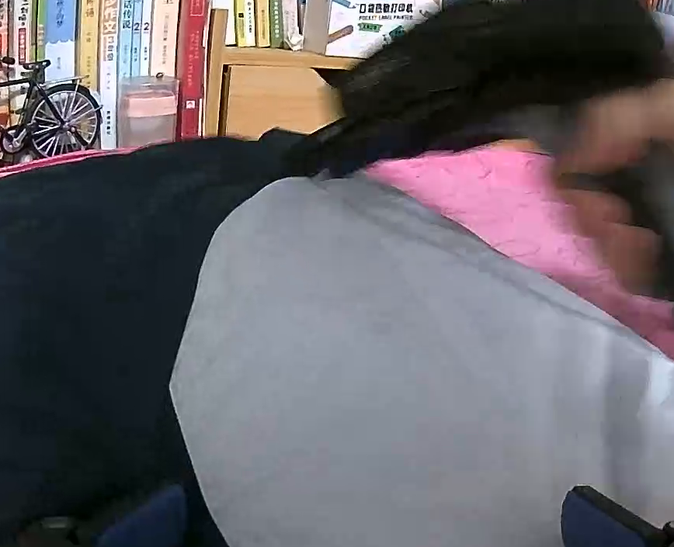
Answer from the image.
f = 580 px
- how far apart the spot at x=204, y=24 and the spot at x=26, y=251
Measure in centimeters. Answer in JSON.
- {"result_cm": 32.3}
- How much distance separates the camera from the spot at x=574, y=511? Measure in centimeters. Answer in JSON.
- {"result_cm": 11.8}
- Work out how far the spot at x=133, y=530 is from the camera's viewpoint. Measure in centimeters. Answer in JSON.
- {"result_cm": 10.1}
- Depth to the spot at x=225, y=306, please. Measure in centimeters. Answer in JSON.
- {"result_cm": 17.9}
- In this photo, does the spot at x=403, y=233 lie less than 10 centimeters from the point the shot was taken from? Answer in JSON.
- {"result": false}
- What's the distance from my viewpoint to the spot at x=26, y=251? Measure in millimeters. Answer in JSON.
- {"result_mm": 186}
